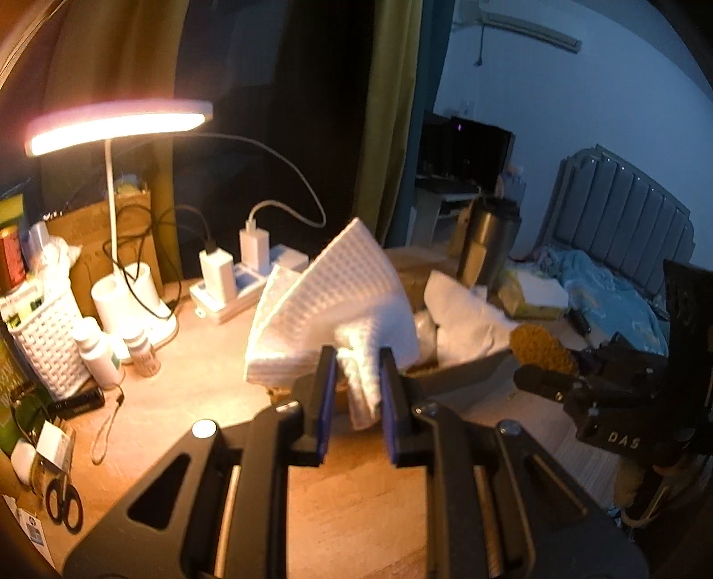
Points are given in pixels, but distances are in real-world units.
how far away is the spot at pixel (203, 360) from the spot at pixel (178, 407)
Around 0.068 metres.
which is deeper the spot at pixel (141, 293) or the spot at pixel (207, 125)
The spot at pixel (207, 125) is deeper.
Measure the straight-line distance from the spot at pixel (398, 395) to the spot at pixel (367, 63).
They're about 1.007 metres apart.
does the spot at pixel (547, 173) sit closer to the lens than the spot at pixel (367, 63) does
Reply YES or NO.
NO
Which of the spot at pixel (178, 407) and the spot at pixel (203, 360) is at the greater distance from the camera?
The spot at pixel (203, 360) is deeper.
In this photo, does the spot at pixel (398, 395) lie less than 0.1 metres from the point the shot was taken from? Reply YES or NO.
YES
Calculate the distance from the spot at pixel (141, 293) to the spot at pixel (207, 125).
Best guess: 0.480 metres.
